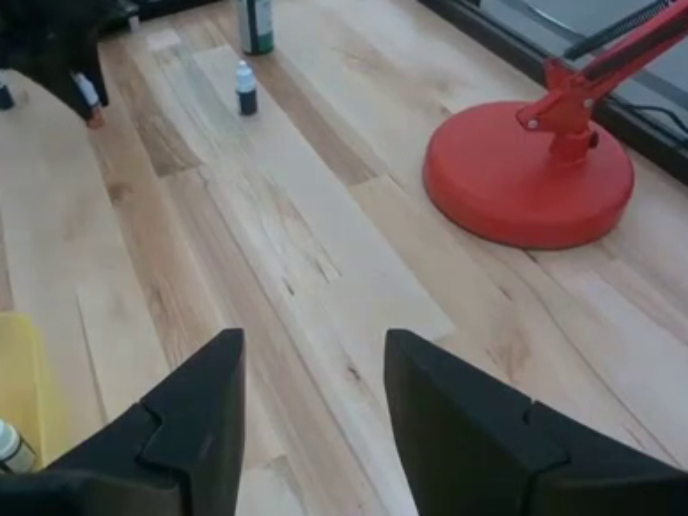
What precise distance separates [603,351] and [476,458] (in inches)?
12.90

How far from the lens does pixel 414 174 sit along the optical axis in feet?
1.562

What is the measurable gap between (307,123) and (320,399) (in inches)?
10.83

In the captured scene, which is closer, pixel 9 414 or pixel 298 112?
pixel 9 414

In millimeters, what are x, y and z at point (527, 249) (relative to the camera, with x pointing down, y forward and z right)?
(-6, 424, 126)

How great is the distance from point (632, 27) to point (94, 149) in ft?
1.385

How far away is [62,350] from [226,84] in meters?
0.323

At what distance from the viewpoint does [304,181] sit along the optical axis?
46.8 centimetres

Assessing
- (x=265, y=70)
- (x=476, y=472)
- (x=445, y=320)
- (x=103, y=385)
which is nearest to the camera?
(x=476, y=472)

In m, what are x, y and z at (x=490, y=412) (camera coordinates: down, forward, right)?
(0.019, 0.075, 0.018)

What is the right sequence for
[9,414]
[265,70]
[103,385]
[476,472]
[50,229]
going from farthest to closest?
[265,70] > [50,229] > [103,385] > [9,414] > [476,472]

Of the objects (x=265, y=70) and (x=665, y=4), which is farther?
(x=265, y=70)

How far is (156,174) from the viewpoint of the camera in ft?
1.552

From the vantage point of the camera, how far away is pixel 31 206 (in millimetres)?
444

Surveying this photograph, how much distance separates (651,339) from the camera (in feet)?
1.235

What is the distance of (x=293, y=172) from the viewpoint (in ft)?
1.564

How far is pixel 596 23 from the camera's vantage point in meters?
2.489

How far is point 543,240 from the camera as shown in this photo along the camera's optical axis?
1.371 feet

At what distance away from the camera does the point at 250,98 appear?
525 millimetres

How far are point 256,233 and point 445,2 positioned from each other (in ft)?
1.257

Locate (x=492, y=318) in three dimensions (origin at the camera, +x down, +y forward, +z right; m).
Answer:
(0.038, 0.384, 0.092)

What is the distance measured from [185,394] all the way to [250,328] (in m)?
0.300

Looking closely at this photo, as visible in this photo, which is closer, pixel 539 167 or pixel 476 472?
pixel 476 472
